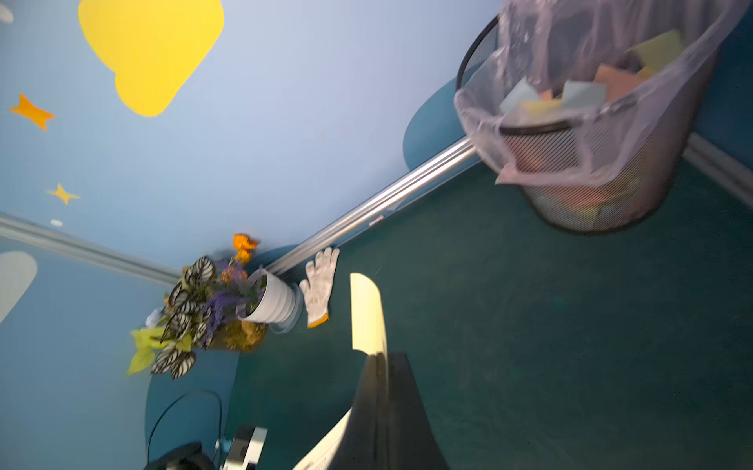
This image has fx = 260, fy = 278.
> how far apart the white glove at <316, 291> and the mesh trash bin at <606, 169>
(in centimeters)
About 65.6 cm apart.
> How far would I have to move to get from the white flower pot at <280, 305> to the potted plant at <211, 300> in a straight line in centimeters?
approx 16.5 cm
